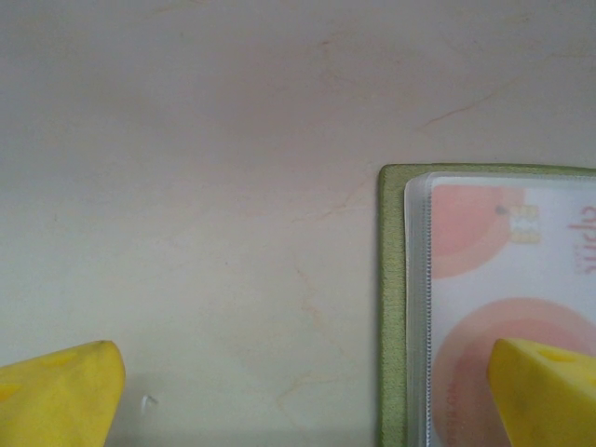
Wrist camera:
The camera depth at point x=209, y=200 is 11.9 centimeters.
The card holder located at x=391, y=307 has a depth from the camera of 11.1 centimeters.
Of the two, point x=464, y=368 and point x=47, y=81, the farther is point x=47, y=81.
The depth of point x=154, y=131 minus the depth of point x=494, y=408 comes out to 2.3 centimeters.
Judging by eye, point x=393, y=308 is 11.1 centimeters from the camera.
Point x=236, y=375 sits 11.2 centimeters from the camera.
The direct distance between point x=154, y=131 and the card holder located at x=391, y=307 works out to 9.6 centimeters.
